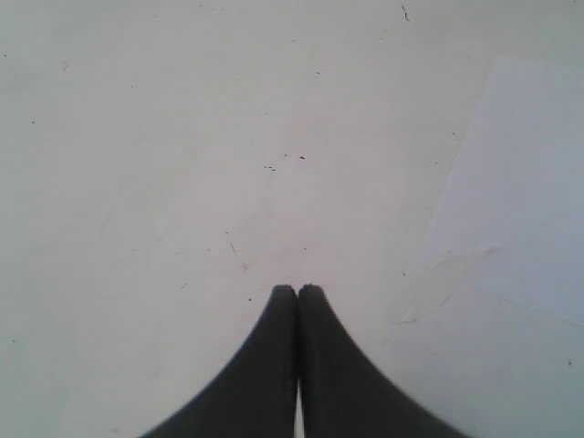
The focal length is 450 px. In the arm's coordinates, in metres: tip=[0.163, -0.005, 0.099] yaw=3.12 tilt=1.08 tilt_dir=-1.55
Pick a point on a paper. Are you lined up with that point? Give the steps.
Paper: pixel (528, 192)
Spot straight below the gripper: (312, 433)
Gap right in the picture ≈ 0.138 m
Gap up in the picture ≈ 0.132 m
Picture right, in the arm's axes = (cos(yaw), sin(yaw)) = (cos(3.12), sin(3.12)) = (-1.000, 0.022)
Picture up, in the arm's axes = (-sin(yaw), cos(yaw)) = (-0.022, -1.000)
Move = gap right * picture right + gap up * picture up = 0.138 * (-1.000, 0.022) + 0.132 * (-0.022, -1.000) = (-0.141, -0.129) m
Target = tip + move = (0.163, -0.005) + (-0.141, -0.129) = (0.022, -0.134) m
Distance to move = sqrt((-0.141)^2 + (-0.129)^2) = 0.191 m
Lined up (within 0.02 m)? 0.191 >= 0.02, so no
